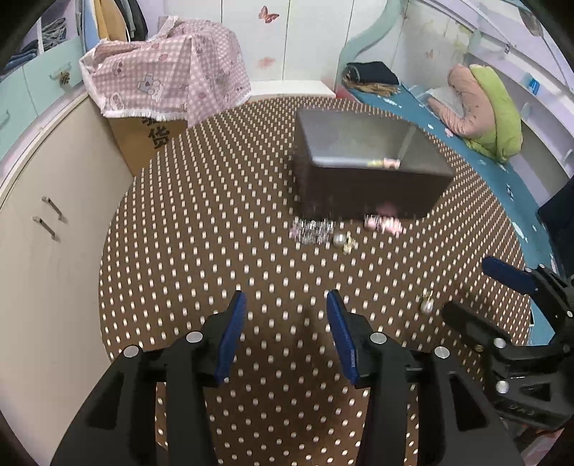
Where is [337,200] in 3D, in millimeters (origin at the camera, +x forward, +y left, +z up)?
(181, -42, 33)

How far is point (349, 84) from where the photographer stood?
115.6 centimetres

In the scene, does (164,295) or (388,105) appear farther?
(388,105)

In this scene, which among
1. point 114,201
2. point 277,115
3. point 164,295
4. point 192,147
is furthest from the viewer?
point 114,201

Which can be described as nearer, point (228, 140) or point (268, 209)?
point (268, 209)

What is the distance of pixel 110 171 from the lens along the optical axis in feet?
2.265

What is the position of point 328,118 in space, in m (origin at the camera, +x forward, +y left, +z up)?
(0.208, -0.042, 0.129)

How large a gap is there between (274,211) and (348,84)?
144.0 centimetres

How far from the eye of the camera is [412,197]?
0.605 feet

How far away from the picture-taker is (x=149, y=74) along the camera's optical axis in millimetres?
487

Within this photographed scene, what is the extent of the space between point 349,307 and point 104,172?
3.252 feet

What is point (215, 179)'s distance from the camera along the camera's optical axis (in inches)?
9.19

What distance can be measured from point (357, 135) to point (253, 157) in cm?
12.6

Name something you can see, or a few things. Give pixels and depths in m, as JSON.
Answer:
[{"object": "dark box", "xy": [362, 157], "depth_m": 0.255}]

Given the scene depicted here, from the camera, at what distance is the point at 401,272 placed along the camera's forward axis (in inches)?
7.23

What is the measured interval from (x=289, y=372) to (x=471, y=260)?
0.230 m

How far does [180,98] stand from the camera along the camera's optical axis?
23.16 inches

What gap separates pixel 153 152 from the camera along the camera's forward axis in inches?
31.73
